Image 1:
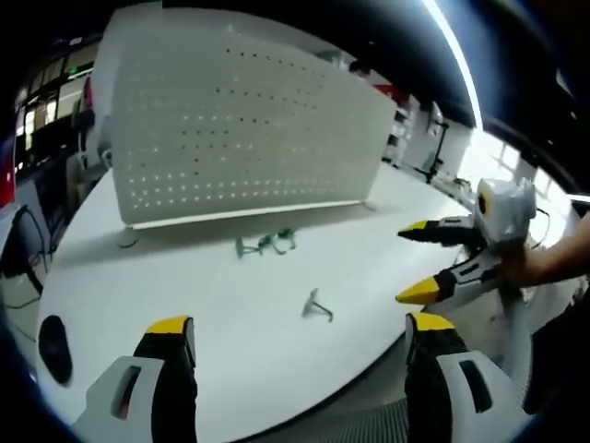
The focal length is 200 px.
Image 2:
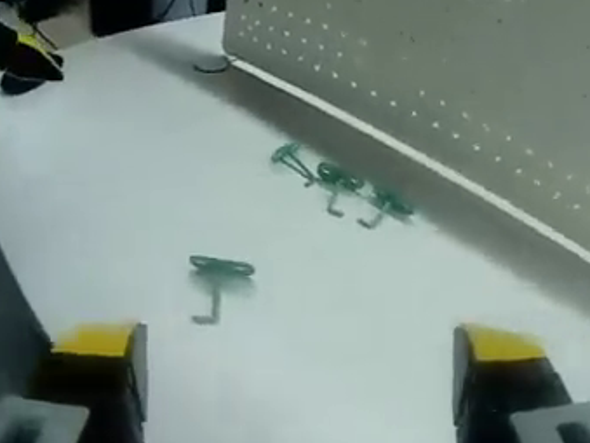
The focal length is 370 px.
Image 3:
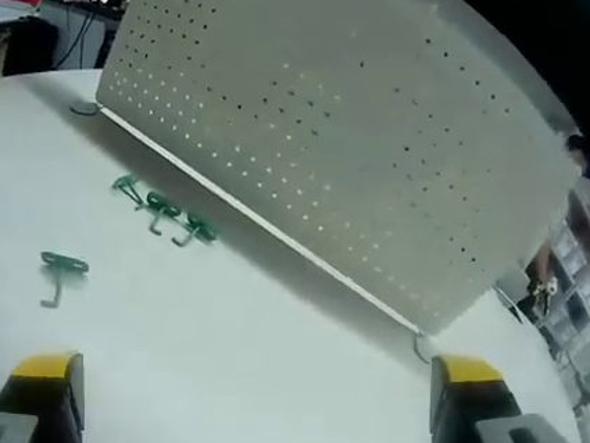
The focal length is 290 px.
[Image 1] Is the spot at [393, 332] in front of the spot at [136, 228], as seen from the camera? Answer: yep
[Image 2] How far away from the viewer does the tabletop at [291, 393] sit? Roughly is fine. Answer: around 20 centimetres
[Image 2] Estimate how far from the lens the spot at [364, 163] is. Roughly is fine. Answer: around 37 centimetres
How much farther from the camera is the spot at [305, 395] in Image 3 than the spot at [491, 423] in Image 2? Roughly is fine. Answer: 18 centimetres
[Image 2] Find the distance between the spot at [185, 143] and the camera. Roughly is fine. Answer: around 35 centimetres
